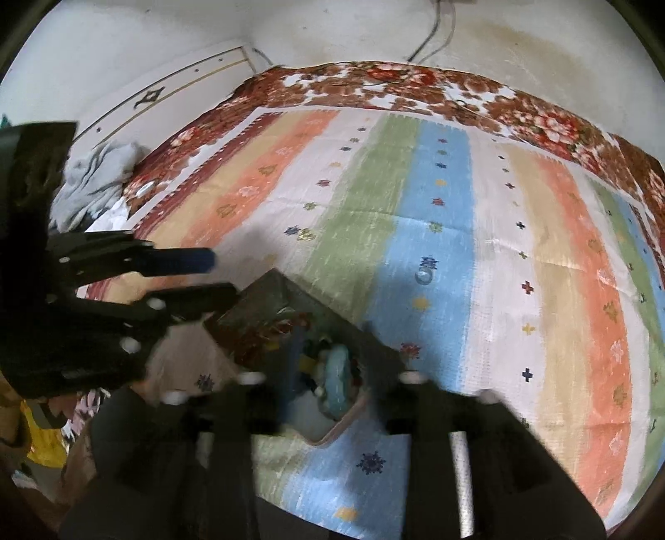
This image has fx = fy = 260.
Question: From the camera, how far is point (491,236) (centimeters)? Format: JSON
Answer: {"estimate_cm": 31.7}

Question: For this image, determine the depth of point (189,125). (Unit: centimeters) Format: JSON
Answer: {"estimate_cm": 73.1}

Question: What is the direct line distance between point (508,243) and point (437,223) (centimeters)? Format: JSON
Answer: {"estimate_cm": 11.4}

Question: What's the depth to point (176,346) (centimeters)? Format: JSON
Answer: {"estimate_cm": 25.6}

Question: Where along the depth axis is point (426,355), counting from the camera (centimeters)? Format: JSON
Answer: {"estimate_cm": 23.6}

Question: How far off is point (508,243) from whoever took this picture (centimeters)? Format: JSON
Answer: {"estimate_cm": 30.6}

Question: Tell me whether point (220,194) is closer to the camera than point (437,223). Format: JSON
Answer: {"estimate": false}

